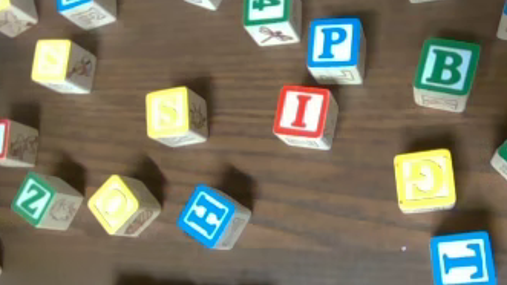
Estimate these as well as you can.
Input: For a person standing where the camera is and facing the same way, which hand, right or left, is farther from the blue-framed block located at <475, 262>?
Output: left
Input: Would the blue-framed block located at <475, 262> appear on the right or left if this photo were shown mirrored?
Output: left
